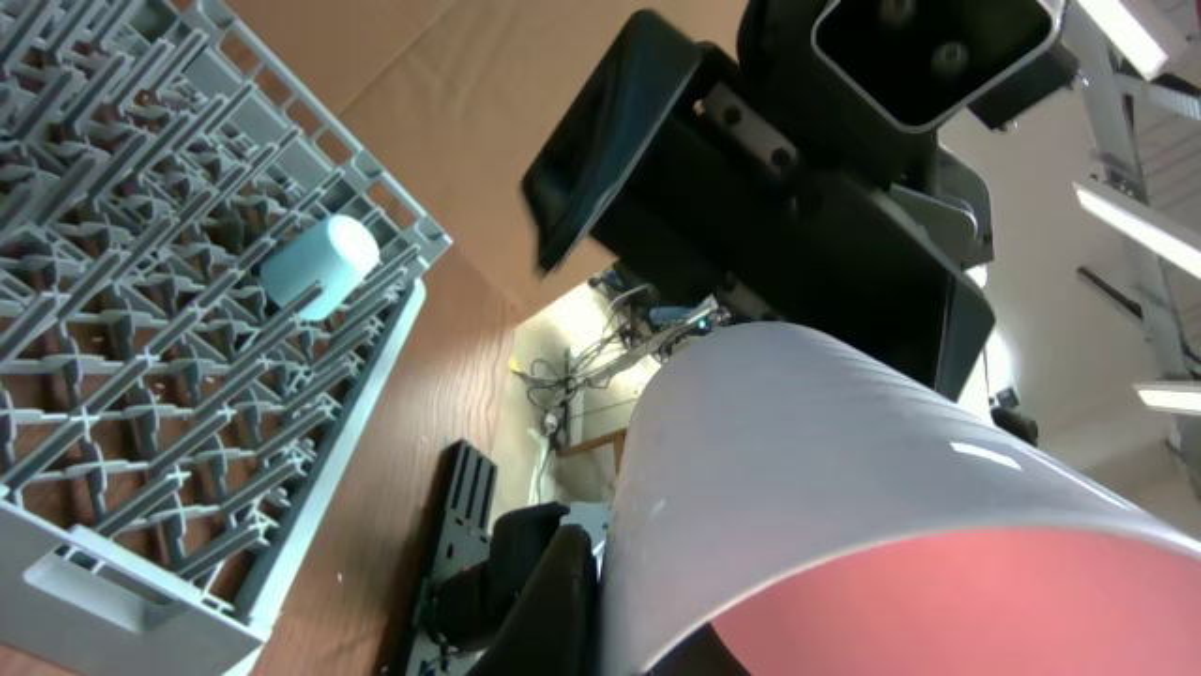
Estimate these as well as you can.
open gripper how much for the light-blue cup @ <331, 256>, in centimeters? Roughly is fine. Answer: 6 centimeters.
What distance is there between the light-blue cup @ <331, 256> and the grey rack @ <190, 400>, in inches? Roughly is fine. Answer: 6 inches.
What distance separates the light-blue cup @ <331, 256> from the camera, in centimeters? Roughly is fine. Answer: 53 centimeters.
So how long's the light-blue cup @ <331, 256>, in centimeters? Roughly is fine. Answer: 10 centimeters.
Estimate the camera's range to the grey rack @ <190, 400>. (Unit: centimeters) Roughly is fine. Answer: 45 centimeters.
